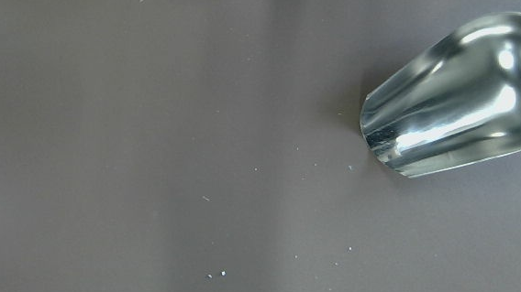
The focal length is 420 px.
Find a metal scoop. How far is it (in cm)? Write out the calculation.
Location: (463, 95)
Opposite edges: (444, 37), (477, 162)
Span in the image = sqrt((477 - 444)**2 + (162 - 37)**2) = 129 px
True span ~ 9.4 cm
Depth = focal length * true span / span in the image = 420 * 9.4 / 129 = 30.6 cm
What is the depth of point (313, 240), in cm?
33.4
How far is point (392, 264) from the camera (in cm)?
32.8
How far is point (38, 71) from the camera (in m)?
0.364
